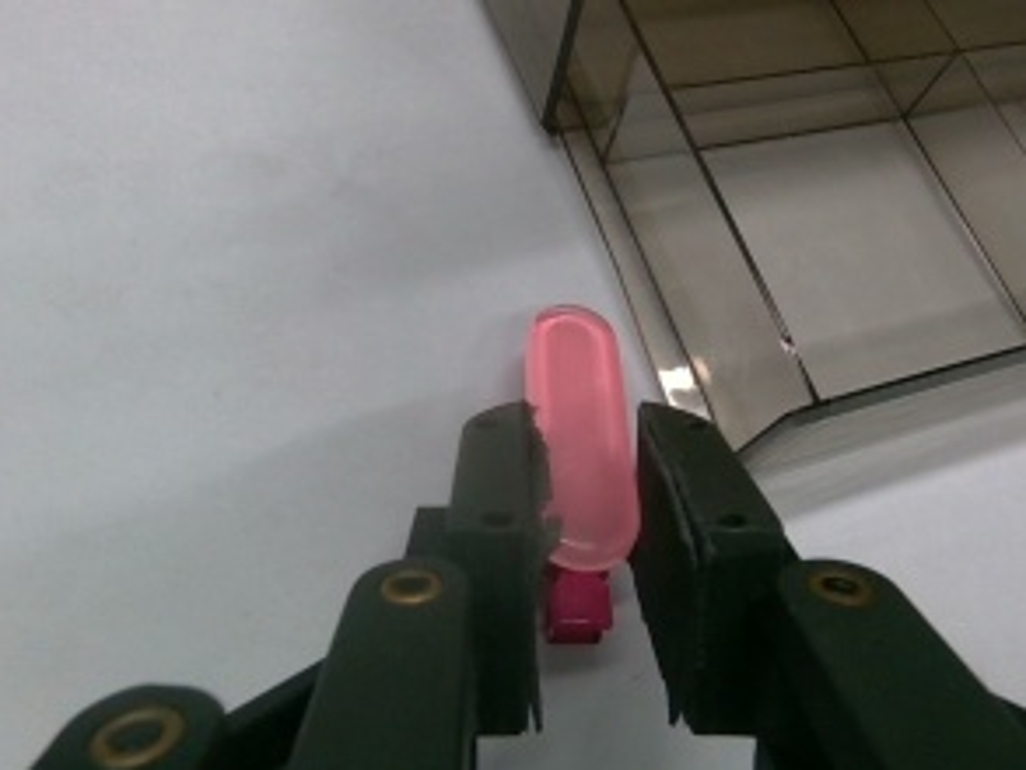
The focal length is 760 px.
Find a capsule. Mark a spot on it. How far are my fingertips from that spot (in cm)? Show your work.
Where the fingertips would meet: pixel (576, 470), depth ≈ 11.4 cm
Capsule: pixel (583, 428), depth ≈ 9.5 cm
Forward = object depth - fingertip depth = 9.5 - 11.4 = -1.9 cm
Right of the fingertips ≈ -0.1 cm
Down from the fingertips ≈ -0.6 cm
Distance = √(forward² + right² + down²) = √((-1.9)² + (-0.1)² + (-0.6)²) = 2.0 cm
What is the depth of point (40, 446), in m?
0.11
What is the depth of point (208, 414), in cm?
11.9
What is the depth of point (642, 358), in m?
0.14
